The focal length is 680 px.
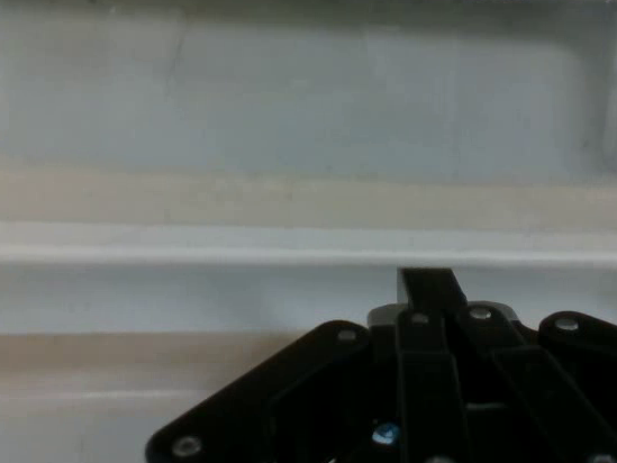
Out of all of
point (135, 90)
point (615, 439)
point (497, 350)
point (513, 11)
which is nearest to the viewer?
point (615, 439)

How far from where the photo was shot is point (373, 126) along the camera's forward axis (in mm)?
376

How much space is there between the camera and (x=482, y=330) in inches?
5.56

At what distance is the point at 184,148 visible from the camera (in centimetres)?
35.6

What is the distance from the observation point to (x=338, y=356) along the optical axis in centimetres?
13.3

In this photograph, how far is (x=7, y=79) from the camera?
0.36m

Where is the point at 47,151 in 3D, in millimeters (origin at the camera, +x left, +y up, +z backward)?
(132, 41, -348)

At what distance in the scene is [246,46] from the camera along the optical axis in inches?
15.06

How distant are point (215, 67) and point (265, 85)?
1.16 inches

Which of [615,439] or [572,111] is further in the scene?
[572,111]

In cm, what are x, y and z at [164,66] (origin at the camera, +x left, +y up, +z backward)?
(7.8, 9.0, -37.0)

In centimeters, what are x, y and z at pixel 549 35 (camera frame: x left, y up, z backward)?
(-14.7, 12.0, -41.5)

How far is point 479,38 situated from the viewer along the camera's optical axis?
1.336 feet

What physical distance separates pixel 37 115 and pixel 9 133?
0.054 ft

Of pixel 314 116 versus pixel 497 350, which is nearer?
pixel 497 350

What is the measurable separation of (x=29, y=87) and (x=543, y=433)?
33.0 centimetres

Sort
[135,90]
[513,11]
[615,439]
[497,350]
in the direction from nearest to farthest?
[615,439] < [497,350] < [135,90] < [513,11]

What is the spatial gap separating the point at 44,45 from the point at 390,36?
193 mm

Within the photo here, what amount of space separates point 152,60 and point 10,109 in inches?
3.01

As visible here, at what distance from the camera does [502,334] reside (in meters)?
0.14

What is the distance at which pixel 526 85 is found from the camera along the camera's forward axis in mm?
399

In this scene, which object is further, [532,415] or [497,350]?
[497,350]

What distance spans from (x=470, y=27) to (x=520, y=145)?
81 mm
